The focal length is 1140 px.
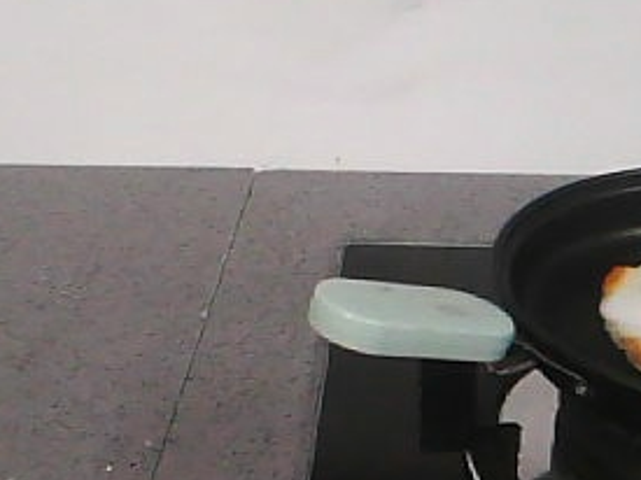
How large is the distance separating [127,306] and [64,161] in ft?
0.610

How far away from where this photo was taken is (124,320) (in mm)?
544

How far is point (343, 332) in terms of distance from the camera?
31.4 cm

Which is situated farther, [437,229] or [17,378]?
[437,229]

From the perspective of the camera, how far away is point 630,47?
64.5 cm

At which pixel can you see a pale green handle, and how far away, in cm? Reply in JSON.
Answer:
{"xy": [413, 318], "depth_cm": 32.1}

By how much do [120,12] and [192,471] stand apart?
0.316 meters

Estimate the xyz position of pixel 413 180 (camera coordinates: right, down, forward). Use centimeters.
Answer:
(5.5, -3.5, 68.1)

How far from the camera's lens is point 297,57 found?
66.4cm

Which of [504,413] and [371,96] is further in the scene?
[371,96]

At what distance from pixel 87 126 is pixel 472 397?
369 millimetres

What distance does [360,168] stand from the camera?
0.697 m

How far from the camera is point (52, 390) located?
49.4 centimetres

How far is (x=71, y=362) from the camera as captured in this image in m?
0.514

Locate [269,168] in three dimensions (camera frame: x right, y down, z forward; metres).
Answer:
(-0.032, -0.044, 0.703)

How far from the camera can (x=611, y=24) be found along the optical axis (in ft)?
2.097

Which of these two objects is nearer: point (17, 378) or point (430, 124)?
point (17, 378)

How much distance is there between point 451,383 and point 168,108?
337mm

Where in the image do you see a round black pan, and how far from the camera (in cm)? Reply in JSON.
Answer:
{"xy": [548, 245], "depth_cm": 44.0}
